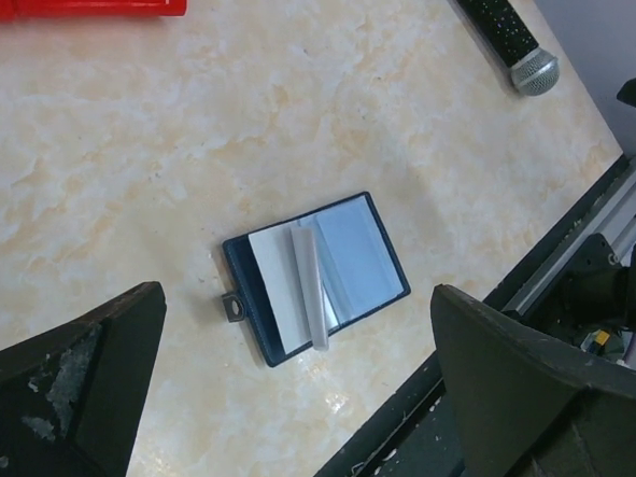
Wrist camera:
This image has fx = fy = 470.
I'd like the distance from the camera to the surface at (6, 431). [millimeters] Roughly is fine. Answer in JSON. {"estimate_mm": 67}
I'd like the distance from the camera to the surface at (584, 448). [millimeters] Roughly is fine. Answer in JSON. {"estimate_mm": 71}
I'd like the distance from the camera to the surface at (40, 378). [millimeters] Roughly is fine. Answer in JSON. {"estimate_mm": 76}
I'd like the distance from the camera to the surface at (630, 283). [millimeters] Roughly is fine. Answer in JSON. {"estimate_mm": 442}
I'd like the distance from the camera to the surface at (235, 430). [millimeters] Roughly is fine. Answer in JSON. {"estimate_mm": 345}
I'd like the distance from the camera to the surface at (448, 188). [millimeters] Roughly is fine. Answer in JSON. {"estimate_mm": 492}
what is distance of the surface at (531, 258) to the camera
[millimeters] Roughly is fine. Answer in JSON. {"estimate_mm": 530}
